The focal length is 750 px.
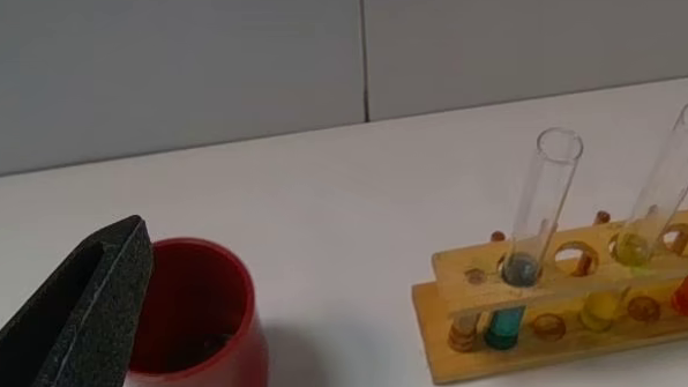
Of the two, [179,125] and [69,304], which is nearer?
[69,304]

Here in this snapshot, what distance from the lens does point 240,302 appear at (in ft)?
1.318

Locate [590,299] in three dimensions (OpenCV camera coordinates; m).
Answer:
(0.144, 0.062, 0.423)

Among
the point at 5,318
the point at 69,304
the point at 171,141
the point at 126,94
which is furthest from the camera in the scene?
the point at 171,141

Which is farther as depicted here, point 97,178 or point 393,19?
point 97,178

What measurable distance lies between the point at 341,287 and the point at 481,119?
0.180m

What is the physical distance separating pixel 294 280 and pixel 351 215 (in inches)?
2.50

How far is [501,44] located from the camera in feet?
1.751

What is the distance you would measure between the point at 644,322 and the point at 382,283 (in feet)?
0.538

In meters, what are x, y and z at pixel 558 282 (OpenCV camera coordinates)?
(0.109, 0.045, 0.372)

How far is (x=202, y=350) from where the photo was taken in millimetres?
452

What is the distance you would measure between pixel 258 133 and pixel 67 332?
0.473 metres

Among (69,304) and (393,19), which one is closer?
(69,304)

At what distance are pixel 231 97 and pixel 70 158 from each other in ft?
0.422

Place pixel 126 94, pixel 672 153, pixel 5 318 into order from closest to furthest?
pixel 672 153
pixel 5 318
pixel 126 94

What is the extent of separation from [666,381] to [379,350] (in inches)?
6.78

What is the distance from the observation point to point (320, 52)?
1.685 feet

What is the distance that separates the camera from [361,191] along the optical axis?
0.530 meters

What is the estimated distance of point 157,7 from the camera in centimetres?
46.9

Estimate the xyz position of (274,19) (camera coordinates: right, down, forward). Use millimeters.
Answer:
(-43, -109, 486)

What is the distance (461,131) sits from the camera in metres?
0.562

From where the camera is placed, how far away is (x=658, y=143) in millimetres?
546

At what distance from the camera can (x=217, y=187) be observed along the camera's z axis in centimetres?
54.0
